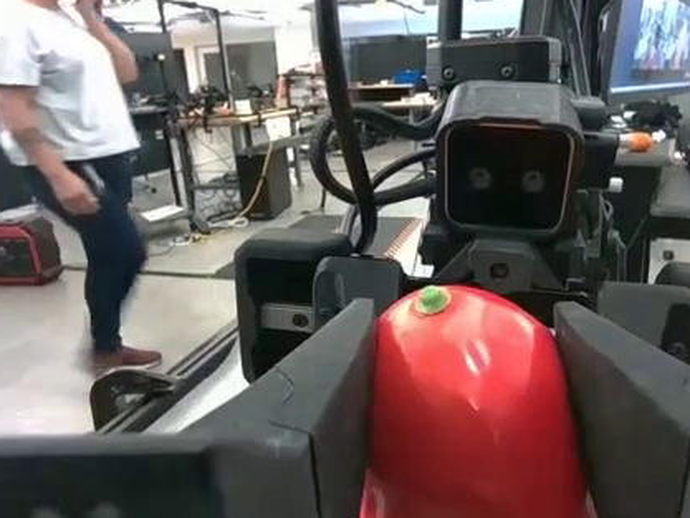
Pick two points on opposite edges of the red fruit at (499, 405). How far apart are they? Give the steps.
True size ≈ 3.3 cm
Edge pixels: (373, 405), (568, 405)
Apparent size = 568 - 373 = 195 px
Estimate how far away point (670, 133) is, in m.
1.097
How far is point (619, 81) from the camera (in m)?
0.835
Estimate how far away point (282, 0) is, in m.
5.171
